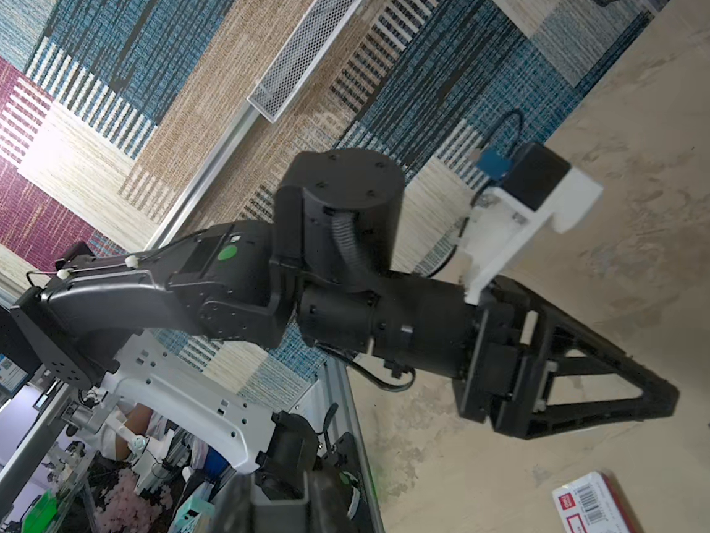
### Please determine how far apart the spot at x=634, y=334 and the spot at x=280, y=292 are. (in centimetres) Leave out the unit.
31.7

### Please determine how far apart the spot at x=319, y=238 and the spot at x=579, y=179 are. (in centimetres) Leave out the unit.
14.2

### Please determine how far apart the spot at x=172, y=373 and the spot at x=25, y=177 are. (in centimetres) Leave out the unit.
49.4

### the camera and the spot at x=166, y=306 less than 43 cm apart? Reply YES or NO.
YES

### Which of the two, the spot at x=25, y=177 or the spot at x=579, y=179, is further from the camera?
spot at x=25, y=177

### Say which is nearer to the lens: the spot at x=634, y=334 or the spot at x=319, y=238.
spot at x=319, y=238

